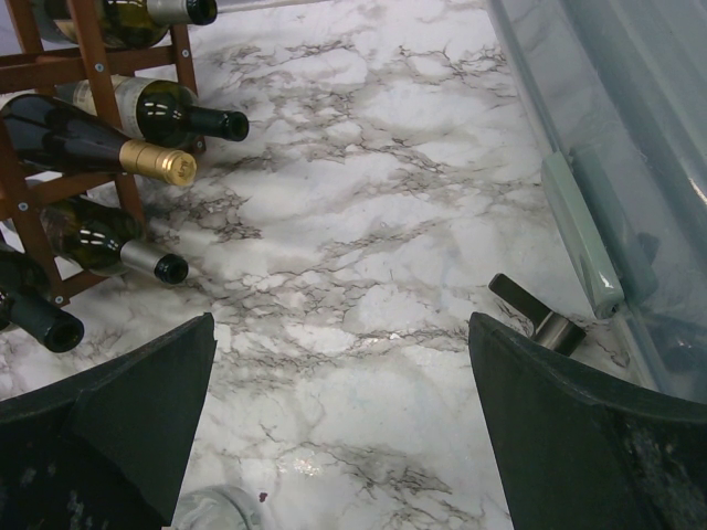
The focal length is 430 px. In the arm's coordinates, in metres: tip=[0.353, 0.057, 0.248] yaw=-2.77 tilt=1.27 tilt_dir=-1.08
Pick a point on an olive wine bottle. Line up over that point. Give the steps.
Olive wine bottle: pixel (25, 306)
Spot straight below the gripper: (460, 389)
Error right in the image ≈ -0.312 m
Error up in the image ≈ 0.065 m
Image right, in the arm's axes = (cos(yaw), sin(yaw)) = (cos(-2.77), sin(-2.77)) = (-0.932, -0.363)
Image up, in the arm's axes = (-sin(yaw), cos(yaw)) = (0.363, -0.932)
Move = error right × image right + error up × image up = -0.312 × (-0.932, -0.363) + 0.065 × (0.363, -0.932) = (0.314, 0.053) m
Target = tip + move = (0.353, 0.057) + (0.314, 0.053) = (0.667, 0.110) m
Length of the move = √(0.314² + 0.053²) = 0.318 m
Lined up before the move (within 0.02 m)? 0.318 ≥ 0.02, so no
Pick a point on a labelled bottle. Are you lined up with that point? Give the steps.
Labelled bottle: pixel (160, 110)
Spot straight below the gripper: (460, 389)
Error right in the image ≈ -0.265 m
Error up in the image ≈ 0.287 m
Image right, in the arm's axes = (cos(yaw), sin(yaw)) = (cos(-2.77), sin(-2.77)) = (-0.932, -0.363)
Image up, in the arm's axes = (-sin(yaw), cos(yaw)) = (0.363, -0.932)
Move = error right × image right + error up × image up = -0.265 × (-0.932, -0.363) + 0.287 × (0.363, -0.932) = (0.351, -0.171) m
Target = tip + move = (0.353, 0.057) + (0.351, -0.171) = (0.704, -0.114) m
Length of the move = √(0.351² + (-0.171)²) = 0.390 m
Lined up (within 0.02 m)? 0.390 ≥ 0.02, so no
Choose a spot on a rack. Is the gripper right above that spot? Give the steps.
Rack: pixel (35, 69)
Spot straight below the gripper: (460, 389)
Error right in the image ≈ -0.319 m
Error up in the image ≈ 0.279 m
Image right, in the arm's axes = (cos(yaw), sin(yaw)) = (cos(-2.77), sin(-2.77)) = (-0.932, -0.363)
Image up, in the arm's axes = (-sin(yaw), cos(yaw)) = (0.363, -0.932)
Move = error right × image right + error up × image up = -0.319 × (-0.932, -0.363) + 0.279 × (0.363, -0.932) = (0.399, -0.144) m
Target = tip + move = (0.353, 0.057) + (0.399, -0.144) = (0.752, -0.087) m
Length of the move = √(0.399² + (-0.144)²) = 0.424 m
Lined up (within 0.02 m)? 0.424 ≥ 0.02, so no
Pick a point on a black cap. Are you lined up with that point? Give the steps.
Black cap: pixel (172, 267)
Spot straight below the gripper: (460, 389)
Error right in the image ≈ -0.239 m
Error up in the image ≈ 0.114 m
Image right, in the arm's axes = (cos(yaw), sin(yaw)) = (cos(-2.77), sin(-2.77)) = (-0.932, -0.363)
Image up, in the arm's axes = (-sin(yaw), cos(yaw)) = (0.363, -0.932)
Move = error right × image right + error up × image up = -0.239 × (-0.932, -0.363) + 0.114 × (0.363, -0.932) = (0.264, -0.019) m
Target = tip + move = (0.353, 0.057) + (0.264, -0.019) = (0.617, 0.038) m
Length of the move = √(0.264² + (-0.019)²) = 0.265 m
Lined up (within 0.02 m)? 0.265 ≥ 0.02, so no
